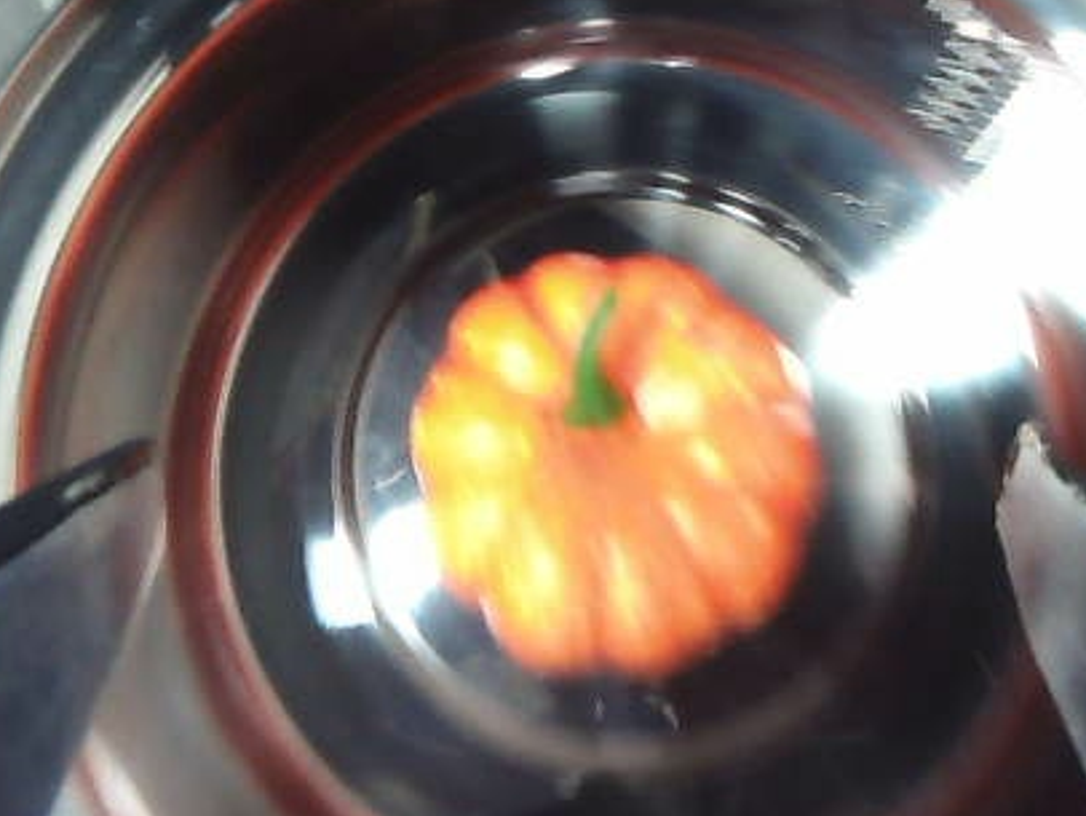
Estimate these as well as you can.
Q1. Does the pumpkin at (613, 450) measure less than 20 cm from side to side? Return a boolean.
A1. True

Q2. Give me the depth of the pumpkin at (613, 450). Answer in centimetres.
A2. 21.4

